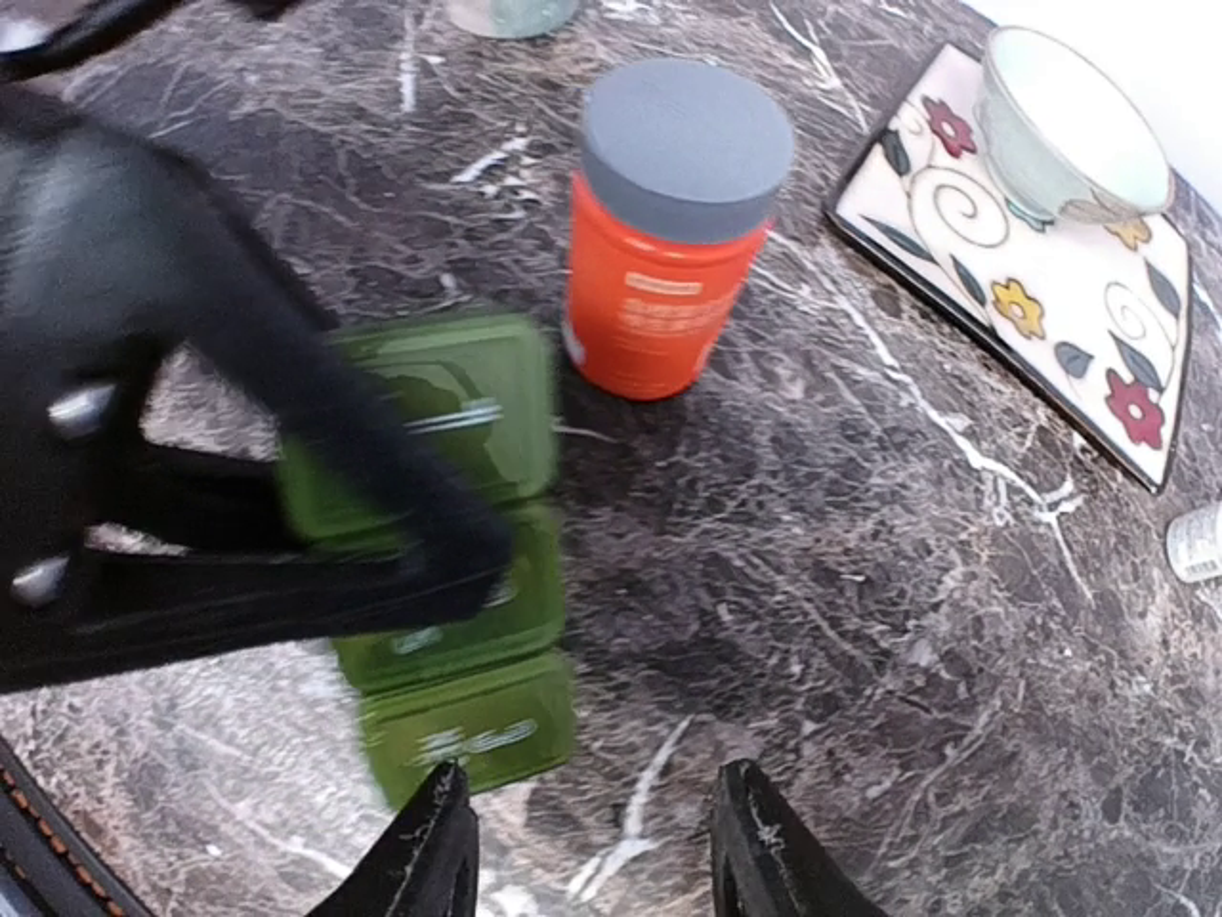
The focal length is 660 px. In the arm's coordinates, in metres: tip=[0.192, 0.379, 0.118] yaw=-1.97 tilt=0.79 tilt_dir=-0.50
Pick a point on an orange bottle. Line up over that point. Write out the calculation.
Orange bottle: at (684, 142)
Where the gripper would land: (583, 770)
Error right in the image ≈ 0.021 m
Error up in the image ≈ 0.129 m
Image right, in the arm's axes = (cos(yaw), sin(yaw)) = (cos(-1.97), sin(-1.97)) = (-0.389, -0.921)
Image up, in the arm's axes = (-sin(yaw), cos(yaw)) = (0.921, -0.389)
Move = error right × image right + error up × image up = 0.021 × (-0.389, -0.921) + 0.129 × (0.921, -0.389) = (0.111, -0.070) m
Goal = tip + move = (0.192, 0.379) + (0.111, -0.070) = (0.303, 0.309) m
Distance to move = √(0.111² + (-0.070)²) = 0.131 m
Lined up before the move (within 0.02 m)? 0.131 ≥ 0.02, so no
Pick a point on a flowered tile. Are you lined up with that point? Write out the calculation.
Flowered tile: at (1079, 304)
Where the gripper would land: (583, 770)
Error right in the image ≈ 0.253 m
Error up in the image ≈ 0.174 m
Image right, in the arm's axes = (cos(yaw), sin(yaw)) = (cos(-1.97), sin(-1.97)) = (-0.389, -0.921)
Image up, in the arm's axes = (-sin(yaw), cos(yaw)) = (0.921, -0.389)
Move = error right × image right + error up × image up = 0.253 × (-0.389, -0.921) + 0.174 × (0.921, -0.389) = (0.062, -0.301) m
Goal = tip + move = (0.192, 0.379) + (0.062, -0.301) = (0.254, 0.078) m
Distance to move = √(0.062² + (-0.301)²) = 0.307 m
Lined up (within 0.02 m)? 0.307 ≥ 0.02, so no
